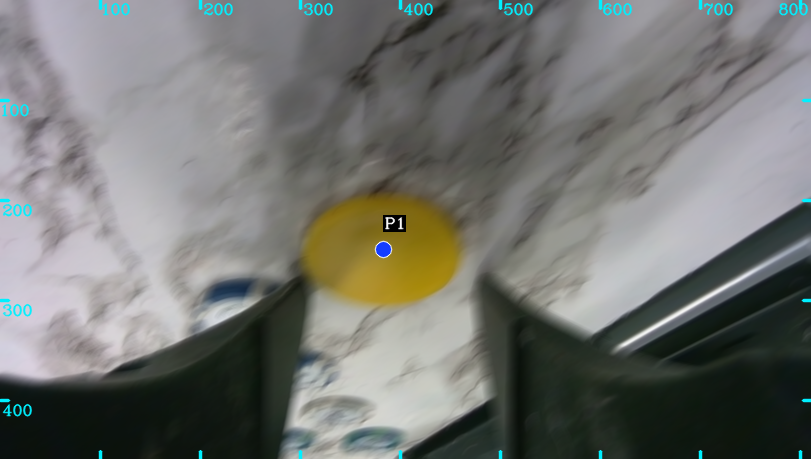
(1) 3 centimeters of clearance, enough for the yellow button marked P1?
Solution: No.
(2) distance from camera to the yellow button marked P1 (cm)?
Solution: 12.9 centimeters.
